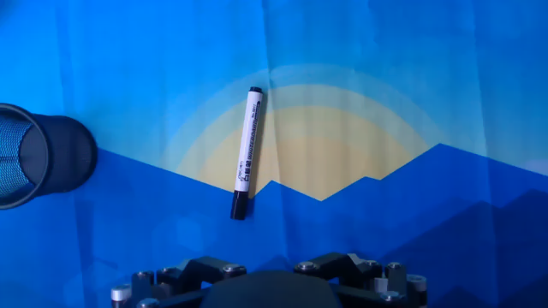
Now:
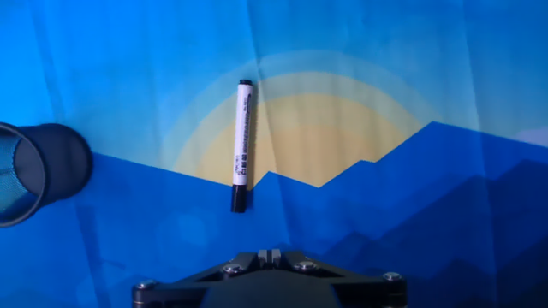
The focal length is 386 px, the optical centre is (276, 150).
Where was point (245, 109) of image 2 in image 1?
[253, 116]
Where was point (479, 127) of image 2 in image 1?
[486, 153]
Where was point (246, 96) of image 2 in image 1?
[255, 103]
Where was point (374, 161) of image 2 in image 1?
[379, 178]
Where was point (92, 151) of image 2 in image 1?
[98, 146]
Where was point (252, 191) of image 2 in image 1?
[253, 199]
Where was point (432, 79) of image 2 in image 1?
[441, 102]
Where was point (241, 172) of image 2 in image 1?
[243, 178]
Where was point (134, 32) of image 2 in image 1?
[151, 33]
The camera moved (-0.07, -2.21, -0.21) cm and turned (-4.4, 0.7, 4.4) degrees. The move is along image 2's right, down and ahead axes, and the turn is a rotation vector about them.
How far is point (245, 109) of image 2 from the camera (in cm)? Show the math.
In image 1: (253, 116)
Lens distortion: small
Without the rotation = (253, 116) rotated by (4.4, -0.7, -4.4) degrees = (244, 88)
Parallax in y = 88 - 109 = -21 px
Pixels from centre = 88 - 150 = -62 px
Depth = (focal length · move down - pixels from centre · move ahead) / parallax = (386 · (-2.21) - (-62) · (-0.21)) / (-21) = (-853.06 - 13.02) / (-21) = -866.08 / (-21) = 41.2 cm
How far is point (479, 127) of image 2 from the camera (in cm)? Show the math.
In image 1: (486, 153)
Lens distortion: small
Without the rotation = (486, 153) rotated by (4.4, -0.7, -4.4) degrees = (479, 107)
Parallax in y = 107 - 127 = -20 px
Pixels from centre = 107 - 150 = -43 px
Depth = (focal length · move down - pixels from centre · move ahead) / parallax = (386 · (-2.21) - (-43) · (-0.21)) / (-20) = (-853.06 - 9.03) / (-20) = -862.09 / (-20) = 43.1 cm
